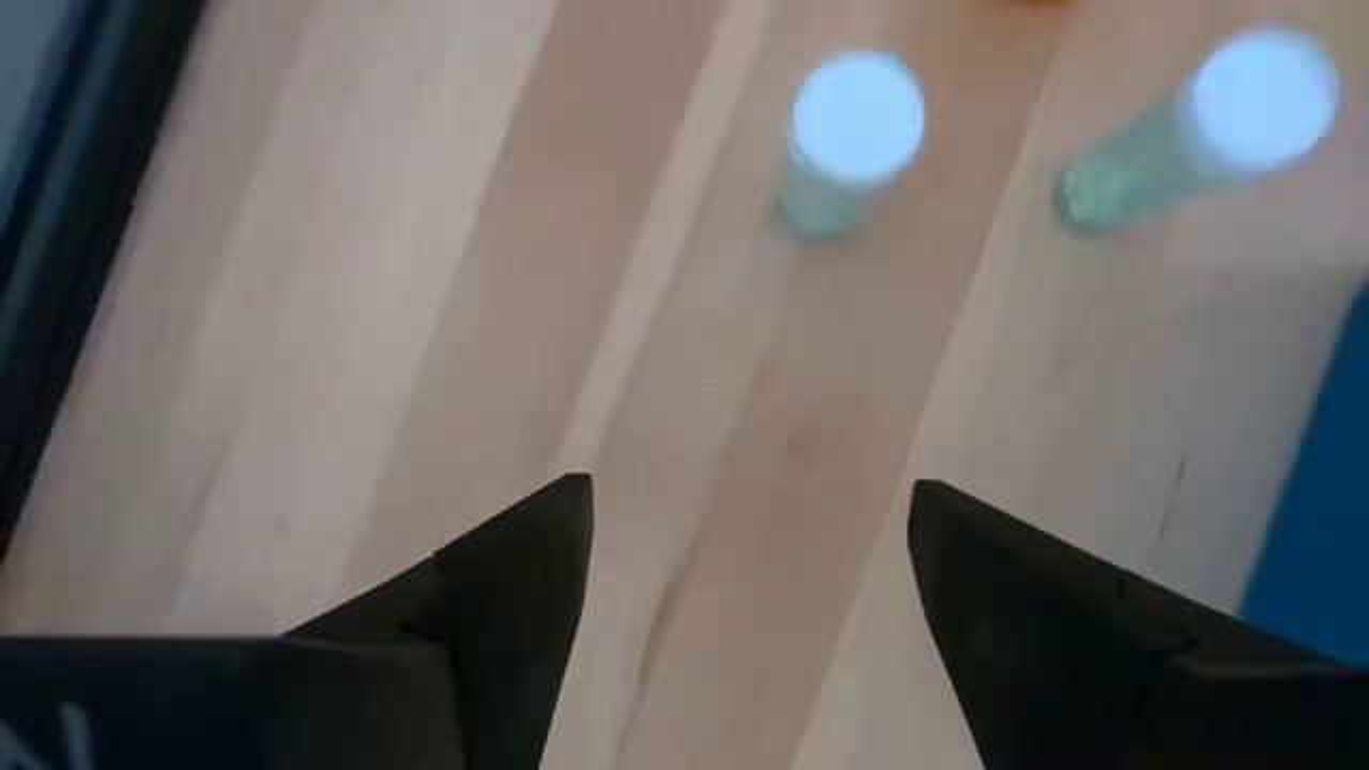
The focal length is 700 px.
<question>To get the white cap @ (858,125) over to the small pale bottle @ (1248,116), would it have to go right or left in the image?</question>
<answer>Right</answer>
<question>Please say whether the white cap @ (858,125) is too wide for gripper fingers that open to 6 cm. Write 1 for yes and 0 for no.</question>
<answer>0</answer>
